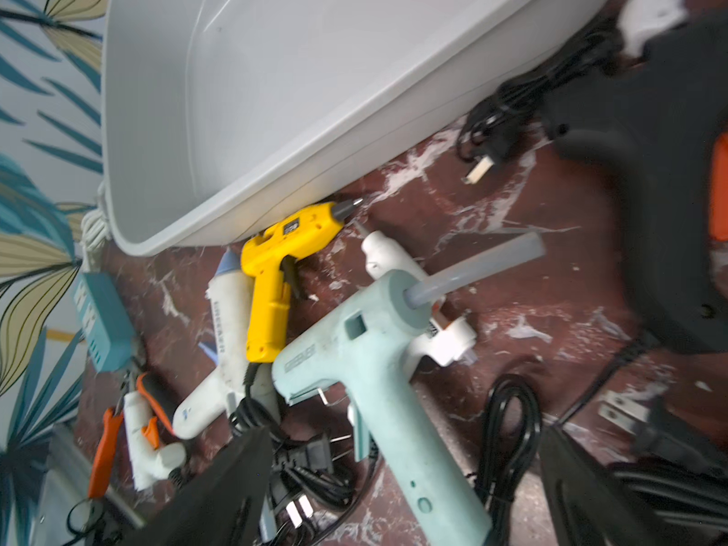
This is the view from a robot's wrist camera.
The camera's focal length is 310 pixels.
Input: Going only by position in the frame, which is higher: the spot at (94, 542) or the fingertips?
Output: The fingertips
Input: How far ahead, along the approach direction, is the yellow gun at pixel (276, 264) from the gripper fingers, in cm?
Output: 18.2 cm
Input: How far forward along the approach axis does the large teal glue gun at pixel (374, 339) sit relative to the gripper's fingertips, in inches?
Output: 3.1 in
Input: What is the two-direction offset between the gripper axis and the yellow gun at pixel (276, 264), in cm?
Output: 11.4 cm left; 3.1 cm down
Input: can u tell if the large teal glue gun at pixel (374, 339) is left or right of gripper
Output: Left
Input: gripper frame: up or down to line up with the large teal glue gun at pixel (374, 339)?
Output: Down
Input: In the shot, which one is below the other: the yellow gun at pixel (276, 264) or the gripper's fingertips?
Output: The gripper's fingertips
